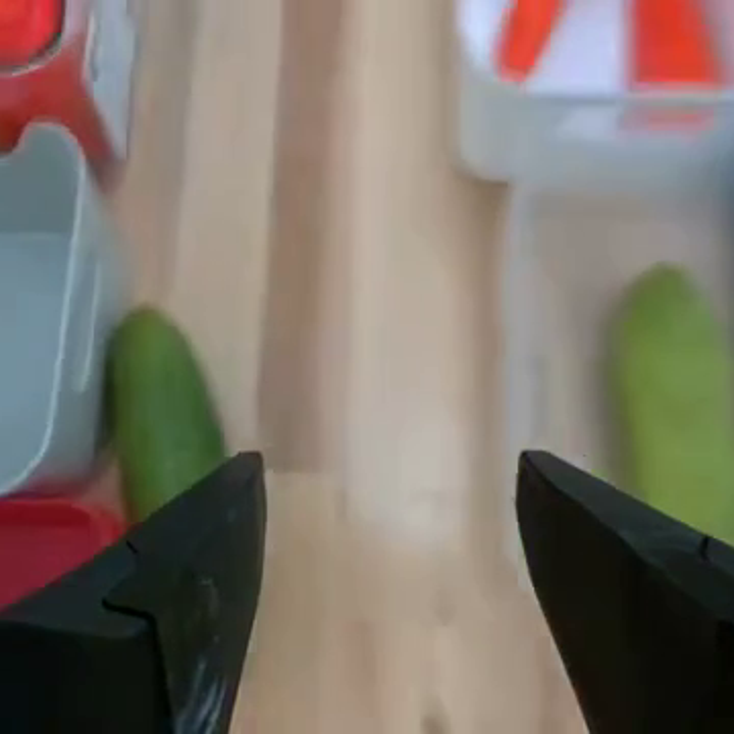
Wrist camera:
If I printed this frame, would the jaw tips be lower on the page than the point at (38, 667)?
no
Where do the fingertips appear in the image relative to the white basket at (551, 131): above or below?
below
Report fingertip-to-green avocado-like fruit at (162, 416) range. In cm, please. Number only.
16.8
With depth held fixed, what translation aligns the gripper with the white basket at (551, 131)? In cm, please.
7.8 right and 5.3 up
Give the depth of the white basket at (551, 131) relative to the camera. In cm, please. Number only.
26.7
